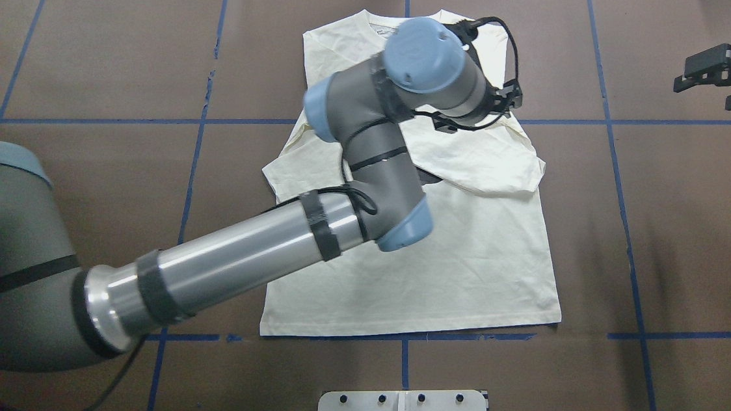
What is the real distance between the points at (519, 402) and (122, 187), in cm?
79.4
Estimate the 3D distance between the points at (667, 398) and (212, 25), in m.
1.110
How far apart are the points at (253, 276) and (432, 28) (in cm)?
31.7
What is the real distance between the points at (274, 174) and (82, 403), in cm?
46.1
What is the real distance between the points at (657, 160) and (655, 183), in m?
0.047
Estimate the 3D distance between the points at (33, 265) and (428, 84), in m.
0.412
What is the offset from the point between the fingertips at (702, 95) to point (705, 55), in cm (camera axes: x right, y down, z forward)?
-4.8, -3.5, -8.4
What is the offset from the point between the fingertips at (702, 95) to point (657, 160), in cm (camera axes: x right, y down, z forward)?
4.7, 8.8, 21.4
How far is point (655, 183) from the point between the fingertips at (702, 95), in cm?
24.1
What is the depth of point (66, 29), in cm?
97.6
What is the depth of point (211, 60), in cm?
94.0
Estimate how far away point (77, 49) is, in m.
0.941
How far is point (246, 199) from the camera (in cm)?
83.7
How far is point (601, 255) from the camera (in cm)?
81.0
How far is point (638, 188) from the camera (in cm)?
85.4
